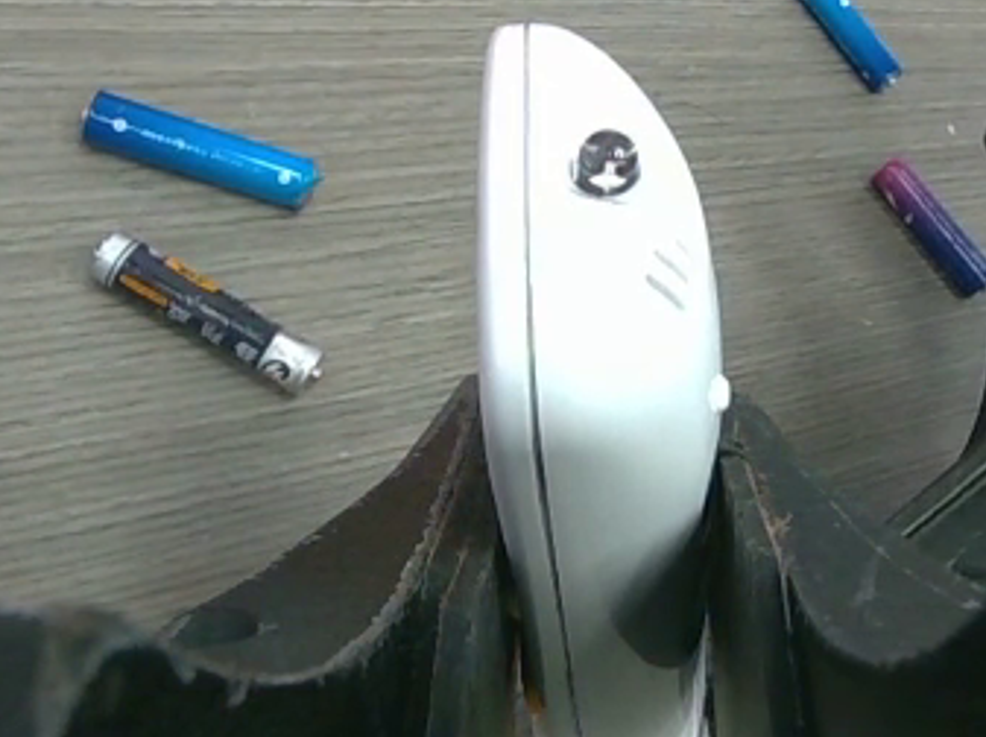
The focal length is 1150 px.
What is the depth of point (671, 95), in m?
0.296
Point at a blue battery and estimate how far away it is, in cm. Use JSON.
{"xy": [124, 127], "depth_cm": 20.8}
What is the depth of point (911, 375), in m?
0.286
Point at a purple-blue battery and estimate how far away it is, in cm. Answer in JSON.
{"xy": [905, 188], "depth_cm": 31.0}
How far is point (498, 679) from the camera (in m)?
0.109
